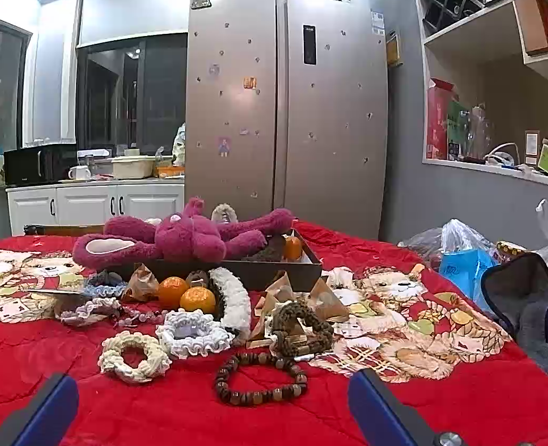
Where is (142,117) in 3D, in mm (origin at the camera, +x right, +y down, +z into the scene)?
(-908, -800, 2143)

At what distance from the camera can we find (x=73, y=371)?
219 millimetres

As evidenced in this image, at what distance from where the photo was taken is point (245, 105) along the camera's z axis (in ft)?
4.400

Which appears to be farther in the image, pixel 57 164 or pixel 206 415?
pixel 57 164

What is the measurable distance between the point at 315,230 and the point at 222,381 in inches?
19.08

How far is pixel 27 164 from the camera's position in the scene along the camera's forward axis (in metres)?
1.662

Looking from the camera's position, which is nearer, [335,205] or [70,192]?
[335,205]

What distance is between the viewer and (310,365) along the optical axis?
274 mm

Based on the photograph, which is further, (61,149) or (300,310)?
(61,149)

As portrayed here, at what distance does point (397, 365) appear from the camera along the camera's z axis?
27.9cm

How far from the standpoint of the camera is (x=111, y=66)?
208.6cm

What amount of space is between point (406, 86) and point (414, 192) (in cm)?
48.4

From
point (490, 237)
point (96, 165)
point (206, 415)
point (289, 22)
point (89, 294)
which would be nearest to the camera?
point (206, 415)

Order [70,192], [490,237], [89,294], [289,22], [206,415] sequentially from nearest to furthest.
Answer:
[206,415] < [89,294] < [490,237] < [289,22] < [70,192]

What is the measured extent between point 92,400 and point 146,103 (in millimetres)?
2317

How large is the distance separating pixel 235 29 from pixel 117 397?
1464mm

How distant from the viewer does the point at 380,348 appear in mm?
311

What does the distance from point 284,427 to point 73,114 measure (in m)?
2.576

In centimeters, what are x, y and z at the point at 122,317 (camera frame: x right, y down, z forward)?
(-16.7, 10.3, 32.2)

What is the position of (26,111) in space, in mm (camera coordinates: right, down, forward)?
(-1823, -968, 1875)

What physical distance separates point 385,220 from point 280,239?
1.148 m

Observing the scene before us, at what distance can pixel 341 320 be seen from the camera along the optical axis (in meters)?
0.361

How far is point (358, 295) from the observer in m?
0.440
